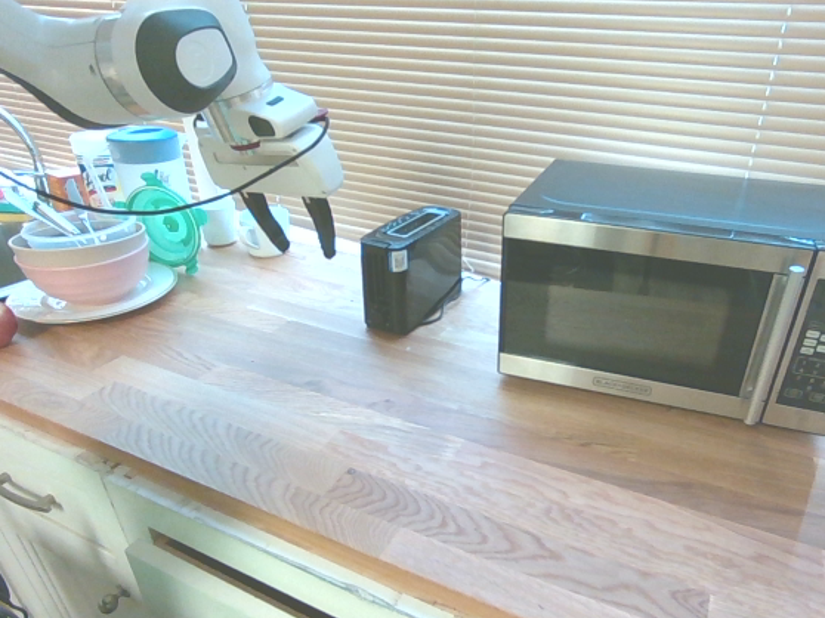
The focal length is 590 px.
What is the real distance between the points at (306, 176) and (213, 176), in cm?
16.8
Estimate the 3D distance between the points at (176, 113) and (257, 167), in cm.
14.6
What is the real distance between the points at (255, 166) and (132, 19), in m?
0.205
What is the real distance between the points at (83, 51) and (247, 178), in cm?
21.5
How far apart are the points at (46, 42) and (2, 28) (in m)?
0.040
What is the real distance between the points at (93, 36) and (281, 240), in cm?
31.6
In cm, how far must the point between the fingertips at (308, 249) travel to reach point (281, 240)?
4.2
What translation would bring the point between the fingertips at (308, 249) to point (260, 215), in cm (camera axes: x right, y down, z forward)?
-5.6, -4.1, -2.0
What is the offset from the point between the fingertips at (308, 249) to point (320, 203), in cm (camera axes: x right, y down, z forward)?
3.6, -4.3, -7.8
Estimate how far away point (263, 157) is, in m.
0.681
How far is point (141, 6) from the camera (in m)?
0.515
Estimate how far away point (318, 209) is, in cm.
70.9
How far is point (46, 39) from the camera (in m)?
0.531
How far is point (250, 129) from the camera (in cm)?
63.0
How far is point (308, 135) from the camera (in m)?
0.638
